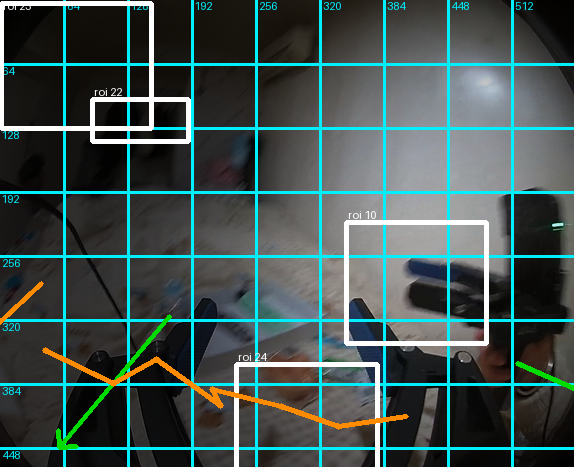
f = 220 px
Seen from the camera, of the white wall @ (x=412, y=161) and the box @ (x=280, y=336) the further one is the white wall.
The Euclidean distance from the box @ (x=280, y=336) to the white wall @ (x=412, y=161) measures 27 in.
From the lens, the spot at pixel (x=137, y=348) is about 12 in away.
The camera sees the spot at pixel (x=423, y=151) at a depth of 23 in.
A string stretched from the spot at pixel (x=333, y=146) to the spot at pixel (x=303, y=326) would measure 35 in.
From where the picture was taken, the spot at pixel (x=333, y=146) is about 38 in away.
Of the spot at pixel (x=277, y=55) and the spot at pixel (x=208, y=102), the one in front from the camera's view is the spot at pixel (x=277, y=55).
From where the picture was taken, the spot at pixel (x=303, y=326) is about 13 in away.
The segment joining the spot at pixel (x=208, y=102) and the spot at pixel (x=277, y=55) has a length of 35 in.
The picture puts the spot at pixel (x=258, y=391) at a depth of 9 in.
